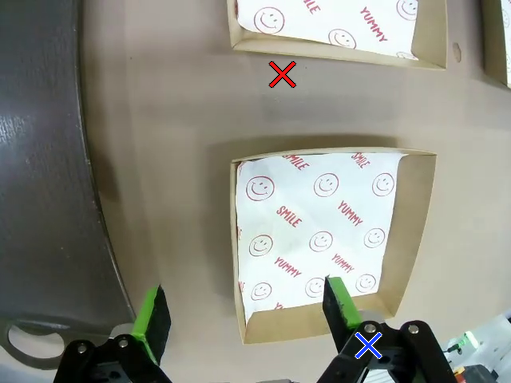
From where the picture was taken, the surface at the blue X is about 8.3 cm away.
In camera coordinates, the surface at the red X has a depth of 16.4 cm.
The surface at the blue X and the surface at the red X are 15.0 cm apart.
